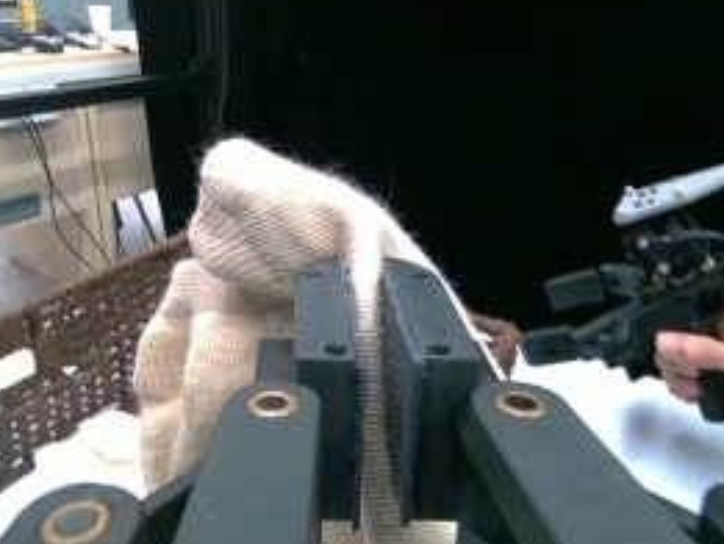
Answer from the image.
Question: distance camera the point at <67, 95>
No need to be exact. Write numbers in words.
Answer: one hundred twenty-four centimetres

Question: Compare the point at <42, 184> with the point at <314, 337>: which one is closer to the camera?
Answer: the point at <314, 337>

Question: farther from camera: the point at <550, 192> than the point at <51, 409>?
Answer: yes

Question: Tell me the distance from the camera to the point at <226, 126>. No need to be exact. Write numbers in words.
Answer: one hundred fifty-five centimetres

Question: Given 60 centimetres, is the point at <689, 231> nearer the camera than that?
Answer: yes

